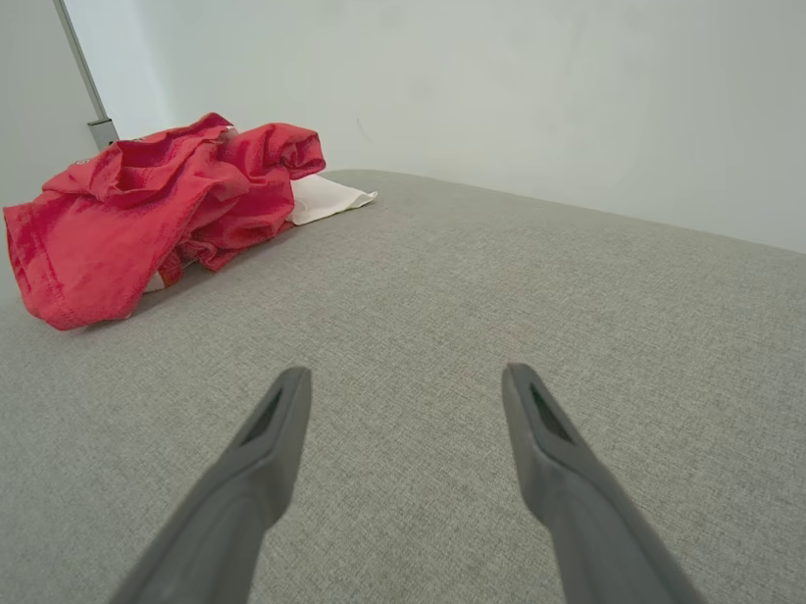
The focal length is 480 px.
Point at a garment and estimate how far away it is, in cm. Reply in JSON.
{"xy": [176, 199], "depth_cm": 31.3}
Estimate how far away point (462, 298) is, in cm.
28.0
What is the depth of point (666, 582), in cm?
6.1
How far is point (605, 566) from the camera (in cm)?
6.7
